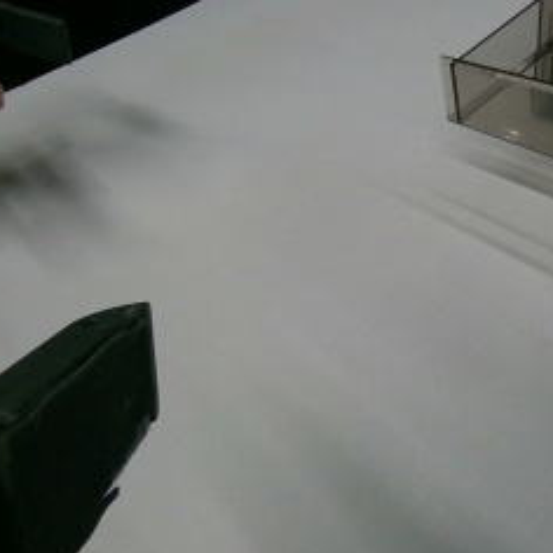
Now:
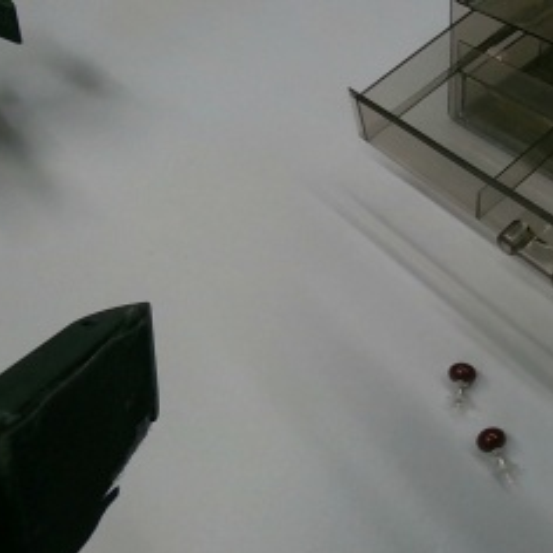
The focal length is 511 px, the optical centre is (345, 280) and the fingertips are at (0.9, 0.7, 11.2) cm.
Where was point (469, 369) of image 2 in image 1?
out of view
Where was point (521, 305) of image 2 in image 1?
out of view
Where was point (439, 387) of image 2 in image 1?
out of view
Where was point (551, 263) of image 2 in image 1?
out of view
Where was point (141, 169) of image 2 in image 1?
[199, 193]
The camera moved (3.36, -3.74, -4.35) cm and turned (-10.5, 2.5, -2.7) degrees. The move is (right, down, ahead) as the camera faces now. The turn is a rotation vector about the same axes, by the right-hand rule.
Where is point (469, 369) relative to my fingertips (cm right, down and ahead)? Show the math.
In image 1: out of view, so can't triangulate
Estimated depth ≈ 20.6 cm
Right of the camera = (x - centre x) * depth / focal length = (469 - 345) * 20.6 / 511 = 5.0 cm
Down from the camera = (y - centre y) * depth / focal length = (369 - 280) * 20.6 / 511 = 3.6 cm
From the fingertips = (right, down, depth) - fingertips = (5.0, 3.6, 20.6) - (0.9, 0.7, 11.2) = (4.1, 2.9, 9.4) cm
Would the fingertips close on that exact spot? no
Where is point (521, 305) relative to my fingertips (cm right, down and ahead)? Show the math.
In image 1: out of view, so can't triangulate
Estimated depth ≈ 22.7 cm
Right of the camera = (x - centre x) * depth / focal length = (521 - 345) * 22.7 / 511 = 7.8 cm
Down from the camera = (y - centre y) * depth / focal length = (305 - 280) * 22.7 / 511 = 1.1 cm
From the fingertips = (right, down, depth) - fingertips = (7.8, 1.1, 22.7) - (0.9, 0.7, 11.2) = (6.9, 0.4, 11.5) cm
Would the fingertips close on that exact spot? no
